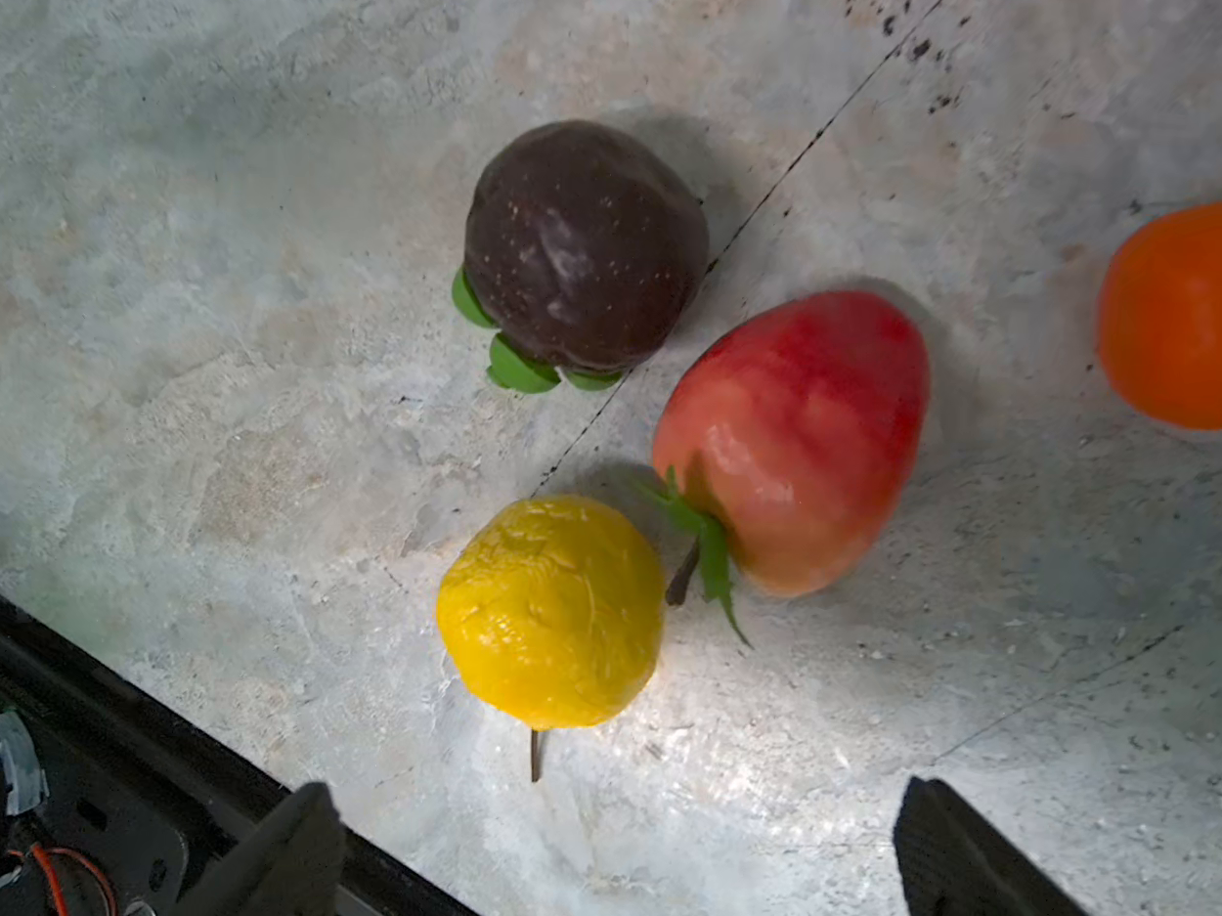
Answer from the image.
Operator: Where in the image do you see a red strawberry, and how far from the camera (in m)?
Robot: (794, 439), 0.138 m
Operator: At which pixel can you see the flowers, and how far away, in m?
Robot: can't see any flowers
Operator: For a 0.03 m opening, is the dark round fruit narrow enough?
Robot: no
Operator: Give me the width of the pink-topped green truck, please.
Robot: not in this picture
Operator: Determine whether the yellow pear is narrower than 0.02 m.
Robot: no
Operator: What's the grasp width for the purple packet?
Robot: can't see any purple packet
